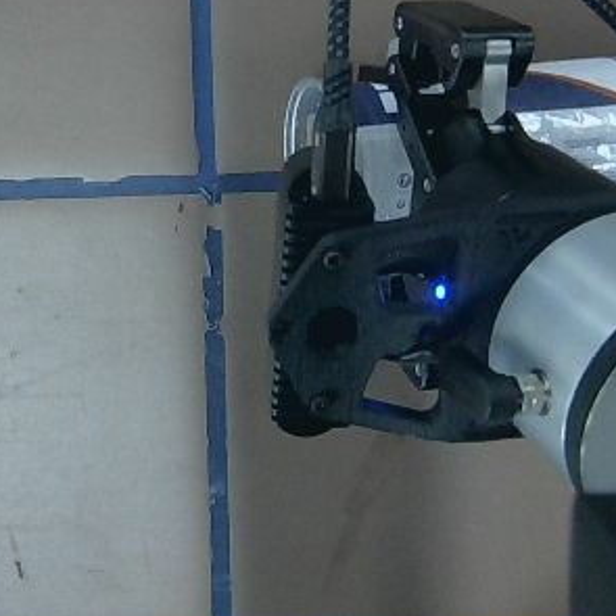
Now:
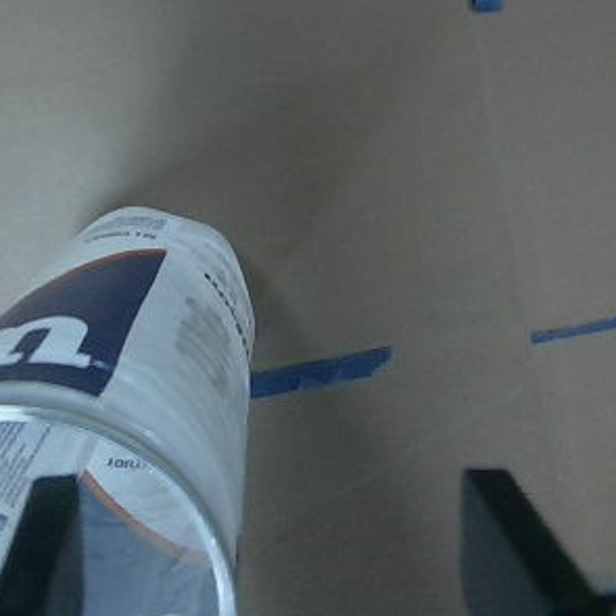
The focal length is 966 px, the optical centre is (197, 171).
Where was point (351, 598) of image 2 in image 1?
hidden
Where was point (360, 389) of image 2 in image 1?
hidden
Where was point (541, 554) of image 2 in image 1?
on the gripper
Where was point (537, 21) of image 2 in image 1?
out of view
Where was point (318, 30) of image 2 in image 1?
out of view
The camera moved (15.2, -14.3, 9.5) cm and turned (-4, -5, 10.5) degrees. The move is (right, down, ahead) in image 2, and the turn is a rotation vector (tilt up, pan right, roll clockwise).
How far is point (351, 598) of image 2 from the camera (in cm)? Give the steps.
Match in image 1: hidden, so can't triangulate
Depth by eye ≈ 38.2 cm
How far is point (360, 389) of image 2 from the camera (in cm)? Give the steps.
Match in image 1: hidden, so can't triangulate
Depth by eye ≈ 37.1 cm
